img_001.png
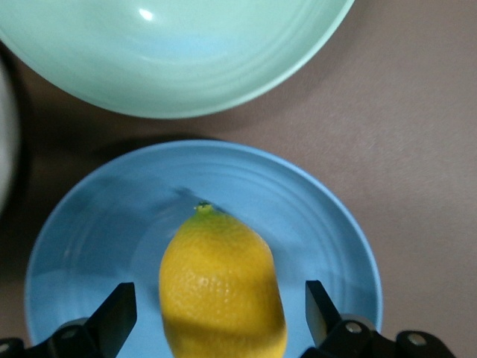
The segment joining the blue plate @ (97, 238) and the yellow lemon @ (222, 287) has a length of 8.2 centimetres.
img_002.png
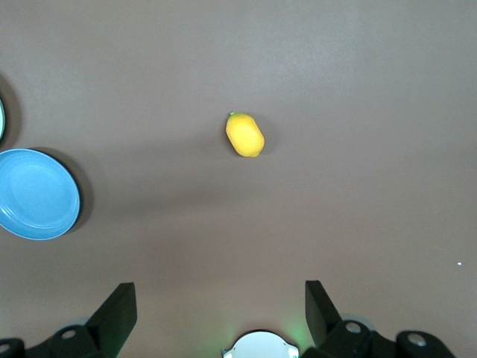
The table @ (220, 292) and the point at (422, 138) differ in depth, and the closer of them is the point at (422, 138).
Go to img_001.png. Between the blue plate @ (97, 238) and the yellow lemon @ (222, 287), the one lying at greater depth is the blue plate.
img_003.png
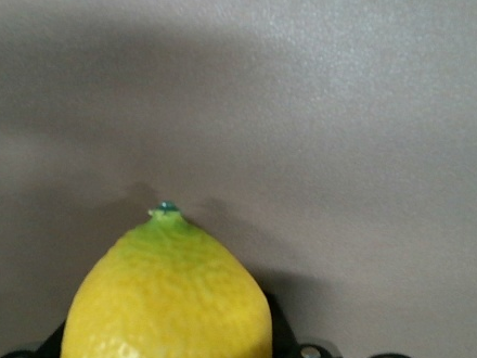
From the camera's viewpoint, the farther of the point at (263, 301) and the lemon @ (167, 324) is the point at (263, 301).
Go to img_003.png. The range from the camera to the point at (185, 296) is 10.5 centimetres.
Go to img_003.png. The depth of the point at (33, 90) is 12.2 centimetres.
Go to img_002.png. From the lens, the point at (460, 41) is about 51.2 centimetres away.
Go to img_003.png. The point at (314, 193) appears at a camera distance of 13.8 centimetres.
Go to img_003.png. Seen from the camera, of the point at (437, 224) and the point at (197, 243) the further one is the point at (437, 224).
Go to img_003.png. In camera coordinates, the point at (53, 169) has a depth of 12.9 centimetres.
